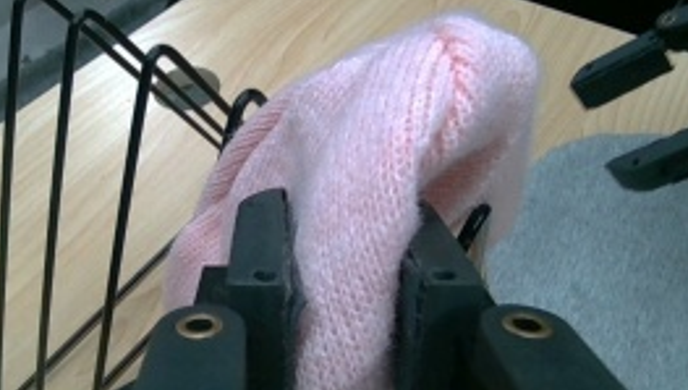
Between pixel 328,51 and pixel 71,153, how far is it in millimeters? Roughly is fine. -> 206
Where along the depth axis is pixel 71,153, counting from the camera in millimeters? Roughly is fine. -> 361
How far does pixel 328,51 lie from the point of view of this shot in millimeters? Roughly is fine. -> 445
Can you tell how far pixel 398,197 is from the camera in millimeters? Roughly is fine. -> 89
